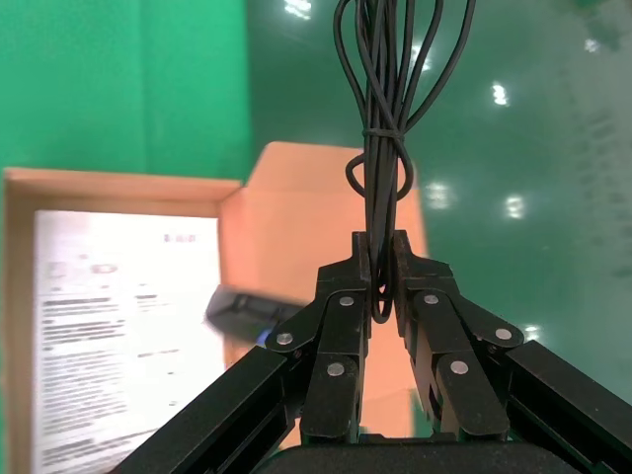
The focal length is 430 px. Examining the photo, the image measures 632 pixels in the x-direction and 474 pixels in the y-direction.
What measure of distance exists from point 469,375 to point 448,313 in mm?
24

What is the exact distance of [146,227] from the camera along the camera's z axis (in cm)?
40.2

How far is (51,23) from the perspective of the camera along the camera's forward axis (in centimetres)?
39.9

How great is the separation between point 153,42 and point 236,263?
0.245m

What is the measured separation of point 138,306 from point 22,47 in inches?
9.33

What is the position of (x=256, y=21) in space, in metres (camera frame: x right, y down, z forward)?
(-0.072, -0.264, 0.536)

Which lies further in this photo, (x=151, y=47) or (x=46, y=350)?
(x=151, y=47)

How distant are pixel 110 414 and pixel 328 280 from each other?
314mm

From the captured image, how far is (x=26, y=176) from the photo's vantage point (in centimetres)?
31.5

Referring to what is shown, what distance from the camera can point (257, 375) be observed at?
9.1 cm

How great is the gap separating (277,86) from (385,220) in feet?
1.431

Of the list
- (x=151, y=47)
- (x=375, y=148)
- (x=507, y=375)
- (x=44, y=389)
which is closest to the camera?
(x=507, y=375)

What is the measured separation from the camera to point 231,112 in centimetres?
49.0

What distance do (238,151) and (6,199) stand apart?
0.709 feet

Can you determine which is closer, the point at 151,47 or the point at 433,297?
the point at 433,297

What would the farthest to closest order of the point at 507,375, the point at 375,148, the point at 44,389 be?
the point at 44,389 > the point at 375,148 > the point at 507,375

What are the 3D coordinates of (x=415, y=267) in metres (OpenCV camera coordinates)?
(0.031, 0.009, 0.132)

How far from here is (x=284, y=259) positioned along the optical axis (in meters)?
0.398

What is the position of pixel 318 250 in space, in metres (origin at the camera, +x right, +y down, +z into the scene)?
(0.003, 0.013, 0.418)

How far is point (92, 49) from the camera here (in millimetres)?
415

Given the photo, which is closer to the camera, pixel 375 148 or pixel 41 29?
pixel 375 148

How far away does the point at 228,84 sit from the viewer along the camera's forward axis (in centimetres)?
49.5

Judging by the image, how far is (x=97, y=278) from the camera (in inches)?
14.71
